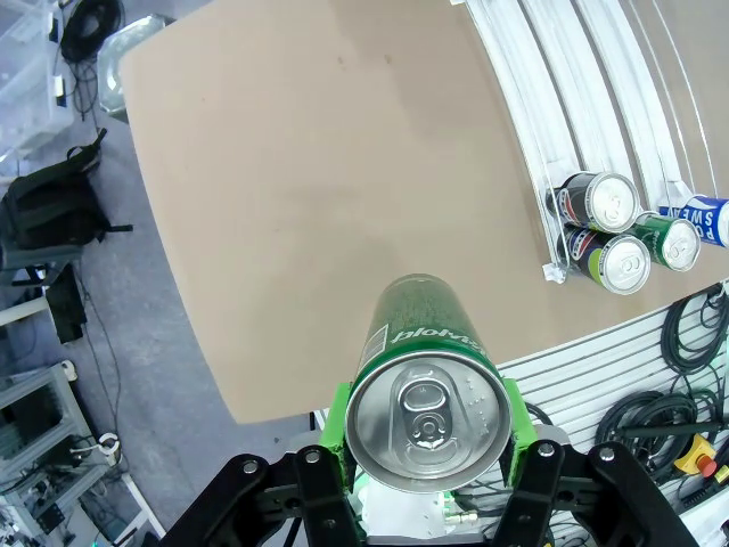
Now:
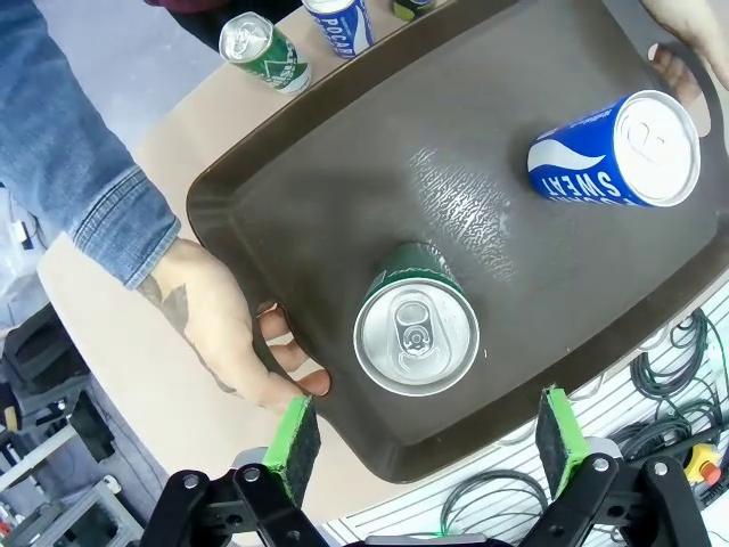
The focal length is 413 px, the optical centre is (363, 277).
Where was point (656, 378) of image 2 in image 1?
[681, 351]
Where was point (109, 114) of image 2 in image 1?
out of view
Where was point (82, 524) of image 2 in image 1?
[25, 406]
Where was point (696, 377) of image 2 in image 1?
[711, 365]
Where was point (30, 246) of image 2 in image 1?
[63, 104]
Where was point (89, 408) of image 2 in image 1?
[70, 283]
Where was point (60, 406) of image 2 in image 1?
[40, 274]
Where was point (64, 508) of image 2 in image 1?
[10, 385]
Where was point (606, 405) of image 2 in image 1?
[634, 362]
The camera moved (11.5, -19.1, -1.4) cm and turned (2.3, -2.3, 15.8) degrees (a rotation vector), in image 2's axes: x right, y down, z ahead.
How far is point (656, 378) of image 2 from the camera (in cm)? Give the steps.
Same point in image 1: (681, 351)
Lens distortion: too large to triangulate
Depth ≈ 59.0 cm
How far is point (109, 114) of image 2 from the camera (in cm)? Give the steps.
Same point in image 1: out of view, so can't triangulate
Depth ≈ 137.6 cm
